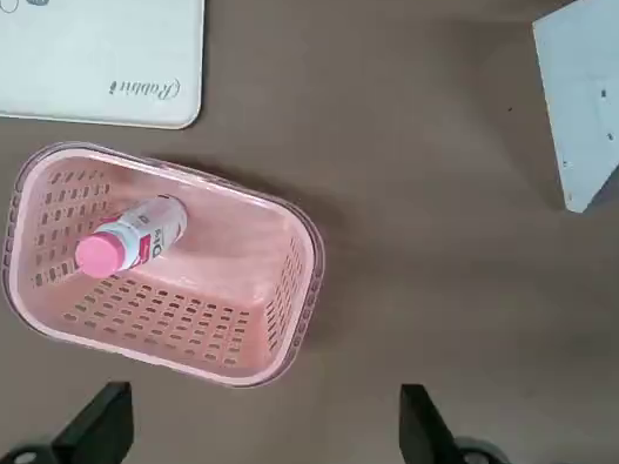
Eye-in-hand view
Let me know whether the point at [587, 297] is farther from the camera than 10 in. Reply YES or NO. YES
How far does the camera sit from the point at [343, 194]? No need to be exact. 23 in
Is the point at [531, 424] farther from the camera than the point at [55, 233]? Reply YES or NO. YES
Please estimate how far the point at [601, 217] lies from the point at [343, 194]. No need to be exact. 13 in
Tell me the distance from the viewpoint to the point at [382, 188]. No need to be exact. 23 in
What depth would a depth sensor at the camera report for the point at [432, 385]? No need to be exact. 25 in
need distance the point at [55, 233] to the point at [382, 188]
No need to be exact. 15 in
